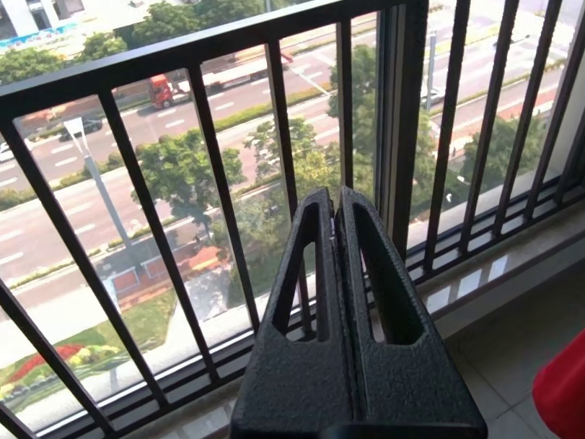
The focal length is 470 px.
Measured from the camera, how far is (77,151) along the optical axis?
734 millimetres

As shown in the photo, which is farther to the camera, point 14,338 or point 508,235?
point 508,235

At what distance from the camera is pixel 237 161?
877 mm

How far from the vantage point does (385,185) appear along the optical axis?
107.2 cm

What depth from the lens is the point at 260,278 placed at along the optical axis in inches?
40.76

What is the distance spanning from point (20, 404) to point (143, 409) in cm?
24.4

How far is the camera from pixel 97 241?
2.678 feet

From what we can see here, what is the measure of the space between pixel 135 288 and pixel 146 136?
0.30 metres

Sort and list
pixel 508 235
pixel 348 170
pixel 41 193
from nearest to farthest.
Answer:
pixel 41 193
pixel 348 170
pixel 508 235

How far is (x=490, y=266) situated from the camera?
1408mm

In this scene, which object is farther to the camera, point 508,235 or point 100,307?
point 508,235

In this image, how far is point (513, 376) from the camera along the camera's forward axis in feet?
4.77

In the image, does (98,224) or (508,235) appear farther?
(508,235)

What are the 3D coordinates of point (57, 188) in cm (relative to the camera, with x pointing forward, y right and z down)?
(74.5, -37.7, -4.9)

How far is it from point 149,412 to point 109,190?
528 millimetres

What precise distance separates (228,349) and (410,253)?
0.54 meters

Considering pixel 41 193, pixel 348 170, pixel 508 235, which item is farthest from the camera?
pixel 508 235

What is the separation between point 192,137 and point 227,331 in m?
0.47

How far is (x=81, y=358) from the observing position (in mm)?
915

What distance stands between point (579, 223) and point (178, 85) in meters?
1.35

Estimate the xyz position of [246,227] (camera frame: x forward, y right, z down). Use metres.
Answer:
(0.954, -0.096, 0.017)

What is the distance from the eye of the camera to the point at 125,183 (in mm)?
792

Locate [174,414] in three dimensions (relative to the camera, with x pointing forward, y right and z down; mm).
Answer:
(1052, -270, 439)
